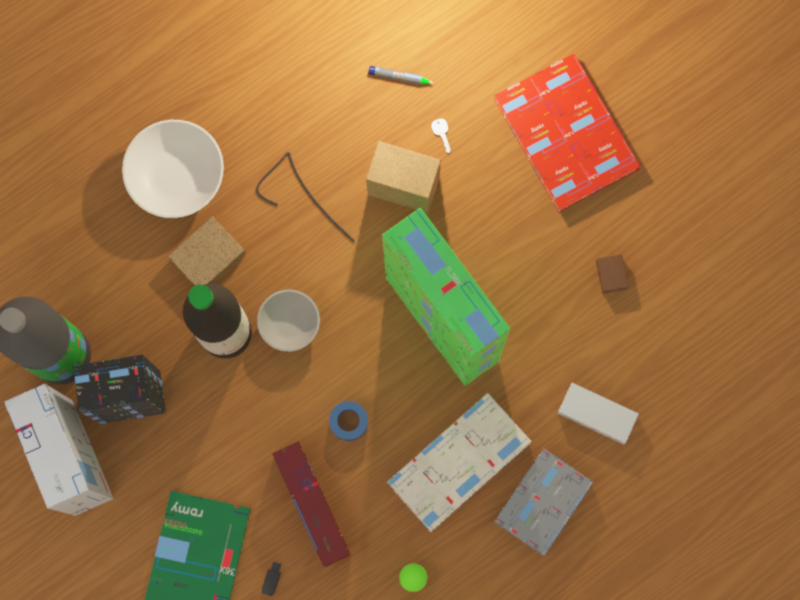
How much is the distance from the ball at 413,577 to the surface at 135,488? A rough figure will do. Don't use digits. Forty-two centimetres
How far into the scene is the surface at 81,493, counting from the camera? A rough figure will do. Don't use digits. Two hundred twenty-six centimetres
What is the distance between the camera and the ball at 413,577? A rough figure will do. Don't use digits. Two hundred thirty-eight centimetres
